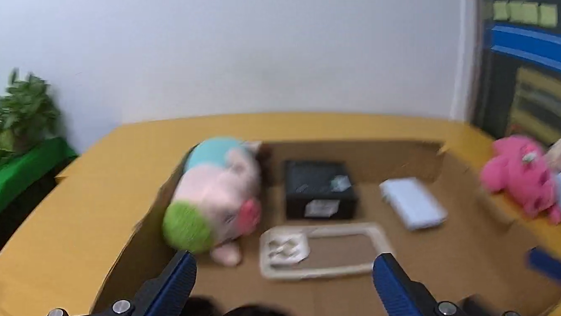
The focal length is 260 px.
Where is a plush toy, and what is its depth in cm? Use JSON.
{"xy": [214, 206], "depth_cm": 25.9}
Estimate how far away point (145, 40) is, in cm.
68.9
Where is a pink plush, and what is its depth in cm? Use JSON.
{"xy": [503, 170], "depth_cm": 39.8}
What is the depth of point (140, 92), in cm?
78.4
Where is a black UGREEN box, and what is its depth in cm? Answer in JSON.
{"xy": [318, 188], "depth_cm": 35.1}
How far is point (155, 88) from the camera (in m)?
0.785
